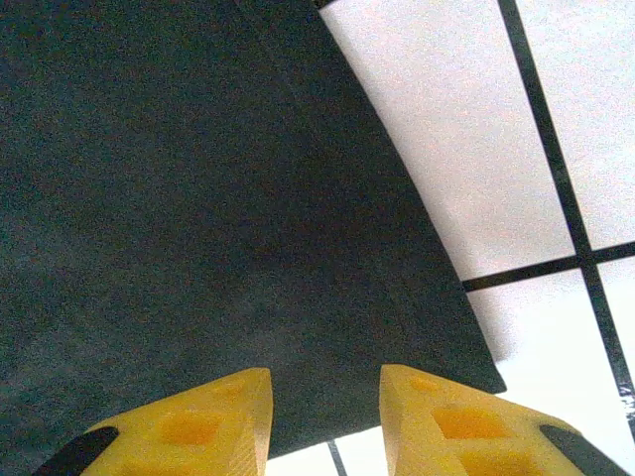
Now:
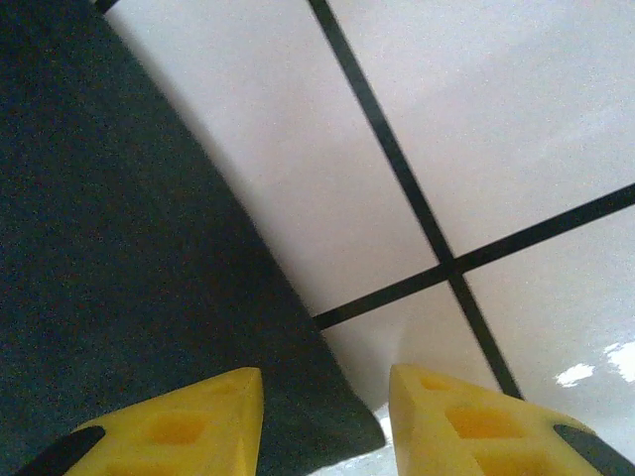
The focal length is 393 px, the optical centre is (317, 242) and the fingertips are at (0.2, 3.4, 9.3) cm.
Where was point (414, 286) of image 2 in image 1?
[550, 268]
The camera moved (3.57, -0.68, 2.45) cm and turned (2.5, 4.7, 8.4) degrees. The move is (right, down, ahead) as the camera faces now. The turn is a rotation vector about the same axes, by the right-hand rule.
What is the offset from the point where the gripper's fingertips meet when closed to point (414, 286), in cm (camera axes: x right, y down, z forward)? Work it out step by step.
Match in image 1: (550, 268)
Lens distortion: small
Without the rotation = (550, 268) rotated by (-2.5, -4.7, -8.4) degrees = (511, 253)
Parallax in x = 511 - 414 = 97 px
Pixels from centre = 511 - 317 = 194 px
Depth = (focal length · move right - pixels from centre · move ahead) / parallax = (393 · 3.57 - 194 · 2.45) / 97 = (1403.01 - 475.3) / 97 = 927.71 / 97 = 9.6 cm
Right of the camera = (x - centre x) · depth / focal length = (414 - 317) · 9.6 / 393 = 2.4 cm
Down from the camera = (y - centre y) · depth / focal length = (286 - 242) · 9.6 / 393 = 1.1 cm
Offset = (right, down, depth) - fingertips = (2.4, 1.1, 9.6) - (0.2, 3.4, 9.3) = (2.2, -2.3, 0.3) cm
Would closing now pinch that exact spot? no
